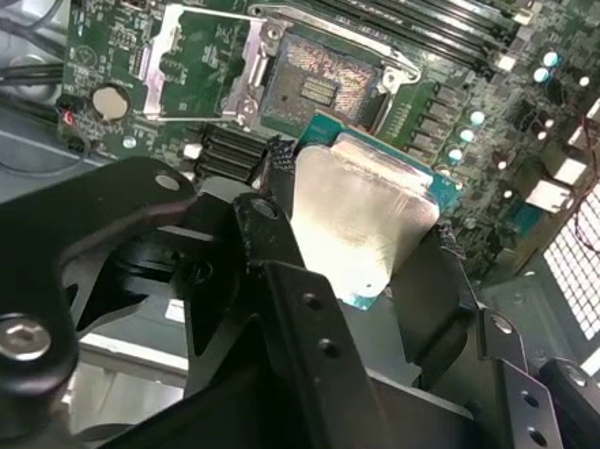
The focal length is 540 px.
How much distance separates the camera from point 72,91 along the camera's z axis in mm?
328

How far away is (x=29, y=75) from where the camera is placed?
0.333 m

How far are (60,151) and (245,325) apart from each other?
294 mm

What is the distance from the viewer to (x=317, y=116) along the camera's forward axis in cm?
13.6

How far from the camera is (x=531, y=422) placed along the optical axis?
8.4 cm

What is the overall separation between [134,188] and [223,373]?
0.036 meters

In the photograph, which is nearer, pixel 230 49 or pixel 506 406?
pixel 506 406

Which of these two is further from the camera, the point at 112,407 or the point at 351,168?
the point at 112,407

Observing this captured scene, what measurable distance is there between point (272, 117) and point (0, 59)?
17.1 centimetres

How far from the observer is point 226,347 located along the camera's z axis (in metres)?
0.096

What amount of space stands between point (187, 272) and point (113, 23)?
0.245 meters

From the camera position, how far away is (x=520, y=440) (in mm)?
78

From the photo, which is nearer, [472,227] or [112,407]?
[472,227]

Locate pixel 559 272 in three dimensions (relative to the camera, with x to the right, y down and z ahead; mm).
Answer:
(152, 28, 309)

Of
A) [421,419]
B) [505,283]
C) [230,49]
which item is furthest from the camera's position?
[505,283]

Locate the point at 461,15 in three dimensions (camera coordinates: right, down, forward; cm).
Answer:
(8.7, -11.2, 28.9)

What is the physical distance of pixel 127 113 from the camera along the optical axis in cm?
33.3

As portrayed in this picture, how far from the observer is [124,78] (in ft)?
1.055

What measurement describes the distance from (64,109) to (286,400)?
0.962 feet

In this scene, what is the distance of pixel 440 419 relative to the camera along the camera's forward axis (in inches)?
3.34

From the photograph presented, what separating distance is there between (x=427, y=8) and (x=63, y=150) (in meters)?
0.233

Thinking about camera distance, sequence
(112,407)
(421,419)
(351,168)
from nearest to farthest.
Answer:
(421,419) → (351,168) → (112,407)

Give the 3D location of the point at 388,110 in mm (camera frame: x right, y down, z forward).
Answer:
(52, -66, 316)
